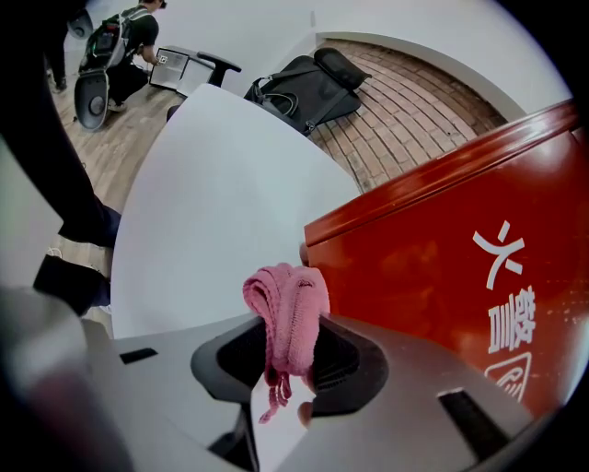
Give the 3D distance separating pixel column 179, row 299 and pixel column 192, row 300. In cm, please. 0.9 centimeters
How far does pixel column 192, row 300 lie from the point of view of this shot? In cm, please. 8.5 centimeters
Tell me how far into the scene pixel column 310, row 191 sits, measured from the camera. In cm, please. 24.5 centimeters
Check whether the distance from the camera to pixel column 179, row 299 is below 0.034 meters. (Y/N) N
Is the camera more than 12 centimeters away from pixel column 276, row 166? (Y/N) Y
